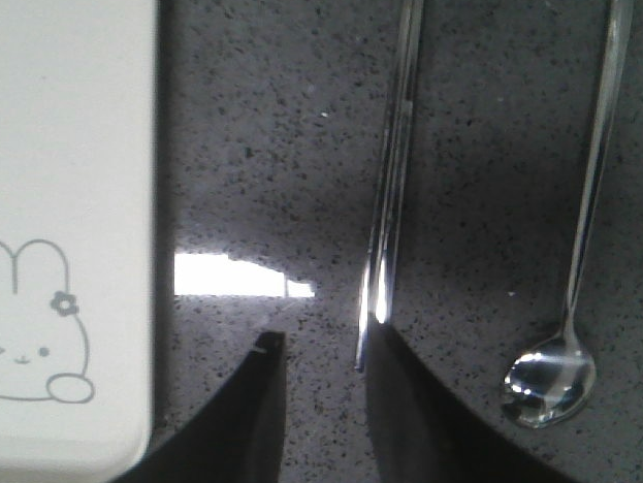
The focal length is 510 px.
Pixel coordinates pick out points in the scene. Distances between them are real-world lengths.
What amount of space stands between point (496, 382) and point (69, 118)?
0.212 meters

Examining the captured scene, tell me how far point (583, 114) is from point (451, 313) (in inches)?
3.82

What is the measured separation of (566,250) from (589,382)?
0.059m

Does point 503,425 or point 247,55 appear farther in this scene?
point 503,425

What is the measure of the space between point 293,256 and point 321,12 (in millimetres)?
100

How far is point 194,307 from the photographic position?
0.221 metres

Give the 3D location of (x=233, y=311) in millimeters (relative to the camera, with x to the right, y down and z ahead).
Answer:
(-38, 30, 221)

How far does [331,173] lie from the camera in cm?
21.2

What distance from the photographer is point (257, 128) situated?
0.209 m

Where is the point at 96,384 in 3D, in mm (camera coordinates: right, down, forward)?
(-98, 62, 225)

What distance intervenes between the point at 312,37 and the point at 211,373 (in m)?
0.148

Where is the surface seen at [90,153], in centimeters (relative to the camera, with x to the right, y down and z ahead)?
(-9.5, -3.6, 21.0)

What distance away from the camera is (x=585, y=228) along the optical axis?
21.3cm

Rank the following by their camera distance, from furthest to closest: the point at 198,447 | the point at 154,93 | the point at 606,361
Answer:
1. the point at 606,361
2. the point at 154,93
3. the point at 198,447

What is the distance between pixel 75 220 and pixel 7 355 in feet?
0.224

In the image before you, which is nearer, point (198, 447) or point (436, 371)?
point (198, 447)

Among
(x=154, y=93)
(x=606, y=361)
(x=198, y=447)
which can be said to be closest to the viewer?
(x=198, y=447)

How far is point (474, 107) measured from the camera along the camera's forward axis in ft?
0.678

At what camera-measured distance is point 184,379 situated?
8.88 inches

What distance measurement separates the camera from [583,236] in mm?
213

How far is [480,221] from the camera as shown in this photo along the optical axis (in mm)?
213

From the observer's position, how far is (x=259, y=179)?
0.696ft

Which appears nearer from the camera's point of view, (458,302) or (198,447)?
(198,447)
